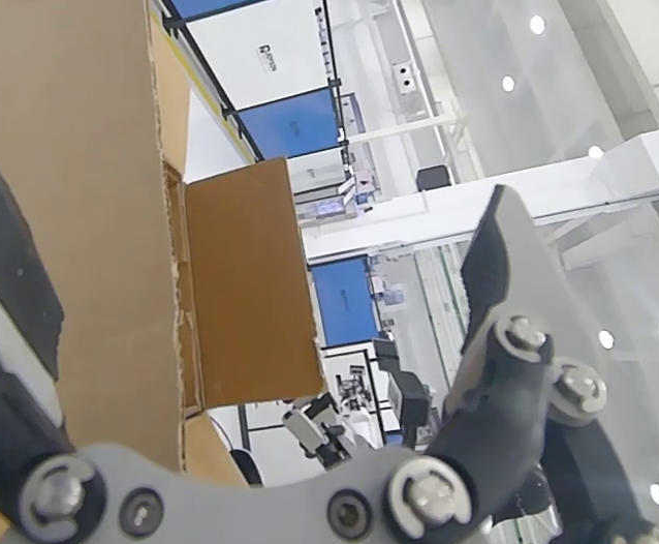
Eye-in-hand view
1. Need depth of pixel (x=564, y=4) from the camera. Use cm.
Approximately 521.3 cm.
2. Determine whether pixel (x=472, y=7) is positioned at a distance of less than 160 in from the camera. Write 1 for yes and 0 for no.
0
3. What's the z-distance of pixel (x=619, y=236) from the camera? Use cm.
Somewhere near 569.8 cm.
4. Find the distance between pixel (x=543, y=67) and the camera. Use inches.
Maybe 220.9 in.
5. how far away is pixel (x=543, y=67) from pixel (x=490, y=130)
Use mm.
Best guess: 1087 mm.
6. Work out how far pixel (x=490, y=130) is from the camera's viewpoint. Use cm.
Close to 653.0 cm.
